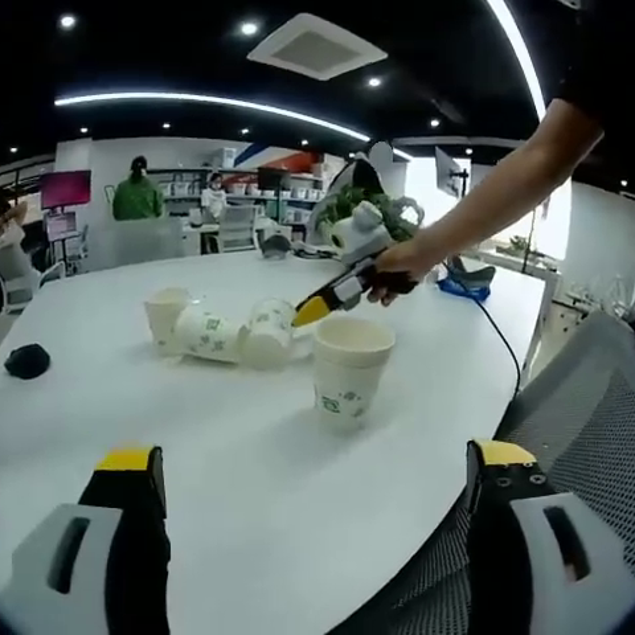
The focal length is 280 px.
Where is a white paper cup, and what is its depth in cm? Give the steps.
Position in the image: (207, 336)
Edges: (203, 357), (214, 314)
Span in pixels = sqrt((214 - 203)^2 + (357 - 314)^2) = 44 px
Real span ≈ 5.6 cm
Depth = focal length * real span / span in pixels = 280 * 5.6 / 44 = 35.6 cm
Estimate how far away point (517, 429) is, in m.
0.274
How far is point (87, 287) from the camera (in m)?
0.660
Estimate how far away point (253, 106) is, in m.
3.219
